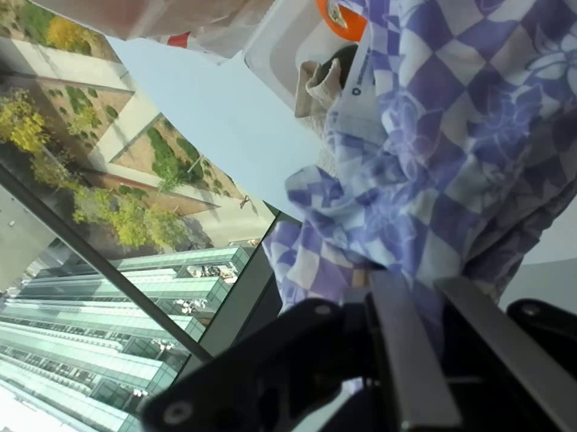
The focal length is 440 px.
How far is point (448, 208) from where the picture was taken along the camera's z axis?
0.13 metres

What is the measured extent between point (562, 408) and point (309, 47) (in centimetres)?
41.6

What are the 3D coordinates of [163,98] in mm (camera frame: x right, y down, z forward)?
(-235, -224, 856)

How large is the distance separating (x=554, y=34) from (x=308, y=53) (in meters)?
0.32

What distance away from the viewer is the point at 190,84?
78.9 centimetres

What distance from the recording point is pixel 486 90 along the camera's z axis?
144mm

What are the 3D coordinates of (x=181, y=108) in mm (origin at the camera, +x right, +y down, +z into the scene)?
(-204, -205, 859)

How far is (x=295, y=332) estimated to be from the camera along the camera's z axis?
0.351ft

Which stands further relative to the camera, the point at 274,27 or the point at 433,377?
the point at 274,27

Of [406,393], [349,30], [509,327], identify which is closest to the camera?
[406,393]

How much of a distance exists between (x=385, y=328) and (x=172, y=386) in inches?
1.91

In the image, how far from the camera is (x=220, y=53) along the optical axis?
58.0 centimetres

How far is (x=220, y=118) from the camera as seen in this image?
826 mm

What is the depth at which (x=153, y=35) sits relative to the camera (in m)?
0.49

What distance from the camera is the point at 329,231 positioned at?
158 millimetres

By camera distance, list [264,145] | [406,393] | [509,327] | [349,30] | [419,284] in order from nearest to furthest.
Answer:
1. [406,393]
2. [509,327]
3. [419,284]
4. [349,30]
5. [264,145]

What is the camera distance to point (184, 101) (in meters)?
0.83

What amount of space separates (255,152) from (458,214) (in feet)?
2.43

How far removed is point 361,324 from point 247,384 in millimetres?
42

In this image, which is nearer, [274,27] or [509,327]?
[509,327]

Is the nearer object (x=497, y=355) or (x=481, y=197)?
(x=497, y=355)

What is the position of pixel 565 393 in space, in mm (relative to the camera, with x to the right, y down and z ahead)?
(51, 33, 78)

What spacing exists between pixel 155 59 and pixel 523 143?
2.480 feet
